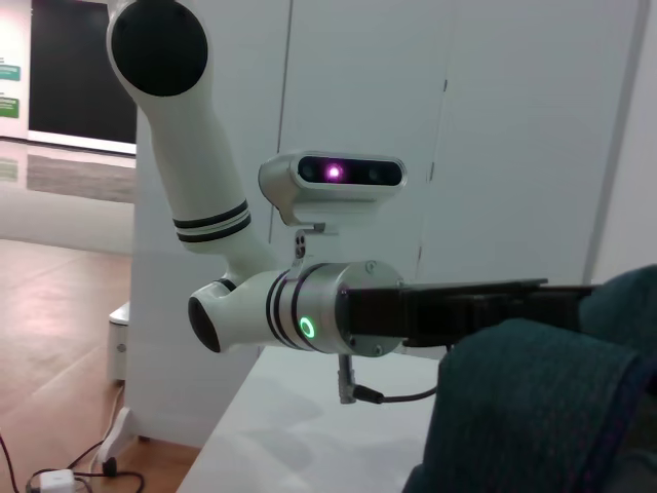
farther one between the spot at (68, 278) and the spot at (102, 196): The spot at (102, 196).
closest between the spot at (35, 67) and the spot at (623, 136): The spot at (623, 136).
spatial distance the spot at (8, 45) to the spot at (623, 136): 552 centimeters.
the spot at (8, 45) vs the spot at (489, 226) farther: The spot at (8, 45).
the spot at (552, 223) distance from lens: 130 centimeters.
